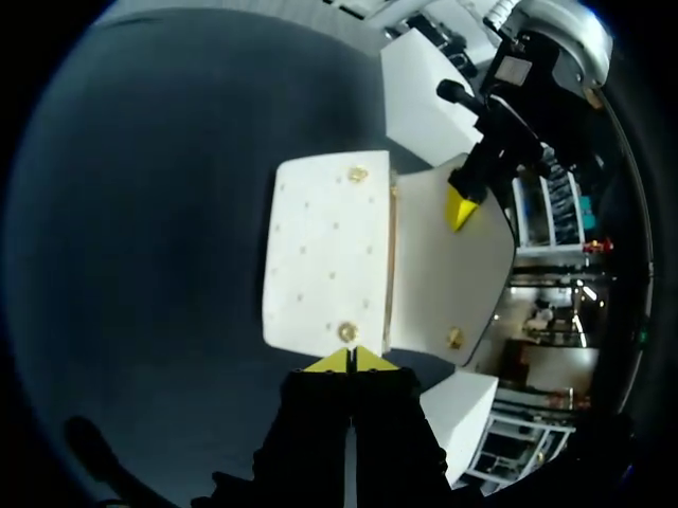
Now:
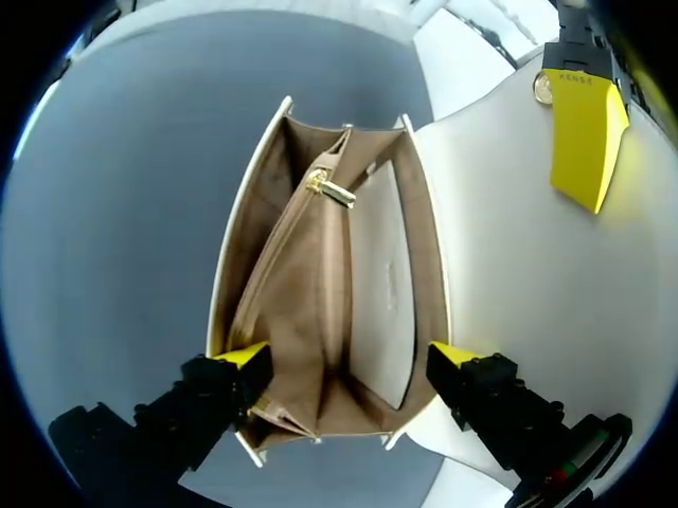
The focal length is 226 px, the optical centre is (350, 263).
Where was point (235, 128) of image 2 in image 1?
[238, 141]
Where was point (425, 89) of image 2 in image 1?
[382, 105]
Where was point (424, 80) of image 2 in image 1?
[382, 97]
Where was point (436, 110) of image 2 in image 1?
[389, 126]
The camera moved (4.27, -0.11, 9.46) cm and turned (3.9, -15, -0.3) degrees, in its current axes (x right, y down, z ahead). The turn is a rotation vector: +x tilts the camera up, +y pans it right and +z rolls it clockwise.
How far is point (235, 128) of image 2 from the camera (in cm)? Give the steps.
In image 1: (238, 141)
Lens distortion: too large to triangulate
Depth ≈ 18.5 cm
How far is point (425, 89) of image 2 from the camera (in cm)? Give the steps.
In image 1: (382, 105)
Lens distortion: too large to triangulate
Depth ≈ 31.5 cm
